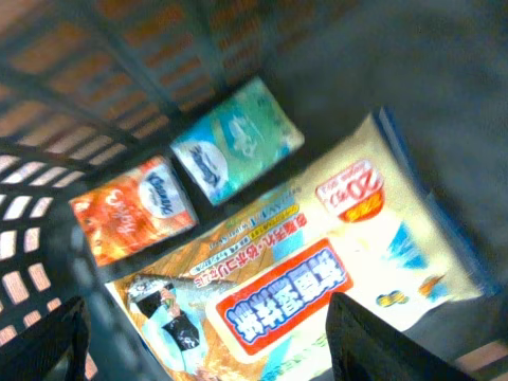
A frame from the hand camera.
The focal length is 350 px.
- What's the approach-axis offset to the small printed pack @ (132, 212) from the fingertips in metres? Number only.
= 0.133
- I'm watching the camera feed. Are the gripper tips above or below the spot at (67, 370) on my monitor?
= Above
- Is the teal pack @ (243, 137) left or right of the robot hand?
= right
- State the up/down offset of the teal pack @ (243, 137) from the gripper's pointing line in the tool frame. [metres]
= 0.005 up
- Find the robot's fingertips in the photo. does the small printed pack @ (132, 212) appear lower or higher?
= Higher
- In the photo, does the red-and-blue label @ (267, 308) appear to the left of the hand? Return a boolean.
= False
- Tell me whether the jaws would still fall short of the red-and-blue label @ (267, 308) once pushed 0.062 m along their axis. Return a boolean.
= True
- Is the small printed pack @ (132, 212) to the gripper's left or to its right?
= left
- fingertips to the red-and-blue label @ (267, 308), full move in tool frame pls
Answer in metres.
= 0.037 right, 0.092 down, 0.093 forward
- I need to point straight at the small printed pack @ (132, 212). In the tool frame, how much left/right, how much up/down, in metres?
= 0.053 left, 0.044 down
